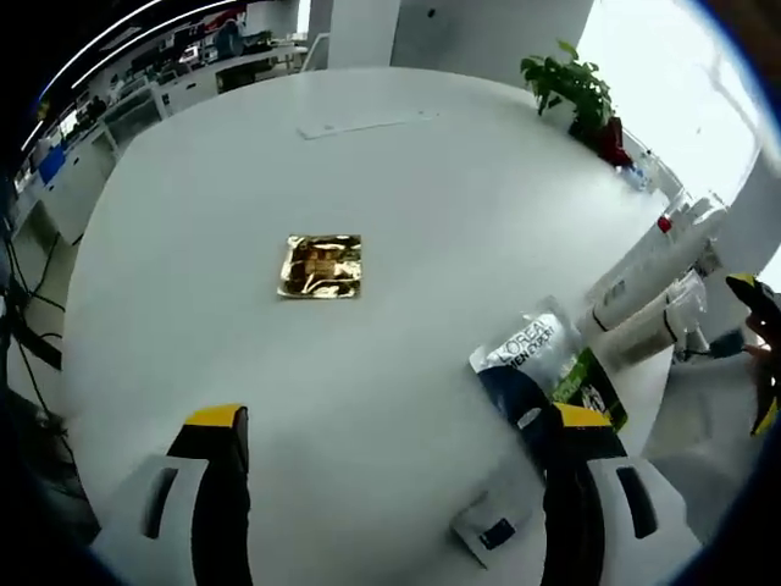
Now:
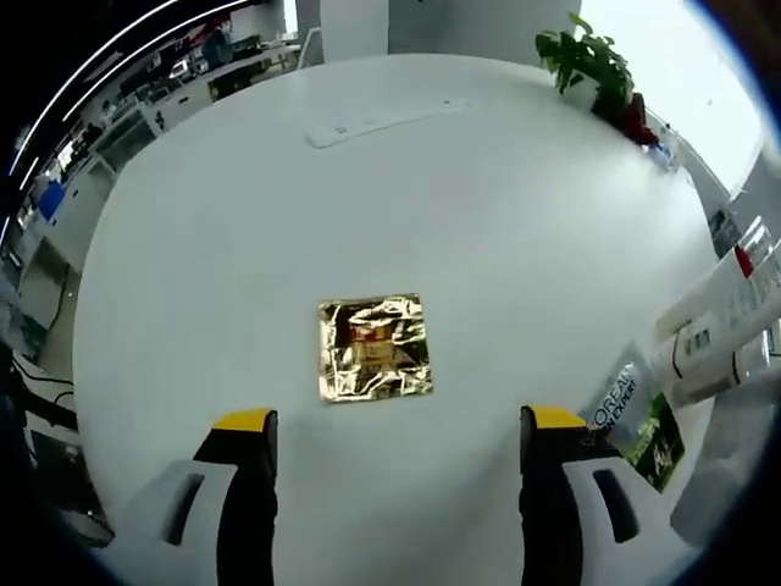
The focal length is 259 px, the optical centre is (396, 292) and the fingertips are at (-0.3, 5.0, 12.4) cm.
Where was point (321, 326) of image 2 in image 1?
[286, 251]
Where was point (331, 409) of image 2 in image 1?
[284, 302]
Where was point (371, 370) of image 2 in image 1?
[317, 278]
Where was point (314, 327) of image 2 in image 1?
[281, 252]
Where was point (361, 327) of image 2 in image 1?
[315, 250]
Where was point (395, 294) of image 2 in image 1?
[344, 234]
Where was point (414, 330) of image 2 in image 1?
[353, 256]
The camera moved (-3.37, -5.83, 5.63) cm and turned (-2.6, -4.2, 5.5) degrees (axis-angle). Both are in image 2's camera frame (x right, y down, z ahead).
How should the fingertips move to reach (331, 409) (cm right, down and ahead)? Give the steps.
Match in image 1: (284, 302)
Lens distortion: too large to triangulate
Depth by eye: about 13.0 cm
Right of the camera: about -3.6 cm
Down from the camera: about 6.5 cm
Offset = (right, down, depth) - fingertips = (-3.6, 6.5, 13.0) - (-0.3, 5.0, 12.4) = (-3.3, 1.5, 0.6) cm
Between the fingers? maybe
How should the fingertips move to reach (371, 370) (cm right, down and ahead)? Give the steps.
Match in image 1: (317, 278)
Lens distortion: small
Without the rotation = (317, 278) rotated by (2.6, 4.2, -5.5) degrees = (336, 273)
Shift in y = 273 - 370 = -97 px
Pixels from centre = 273 - 292 = -19 px
Depth = (focal length * move down - pixels from centre * move ahead) / shift = (259 * (-5.83) - (-19) * 5.63) / (-97) = (-1509.97 - (-106.97)) / (-97) = -1403 / (-97) = 14.5 cm
Right of the camera: about -1.4 cm
Down from the camera: about 4.5 cm
Offset = (right, down, depth) - fingertips = (-1.4, 4.5, 14.5) - (-0.3, 5.0, 12.4) = (-1.1, -0.5, 2.1) cm
Between the fingers? no
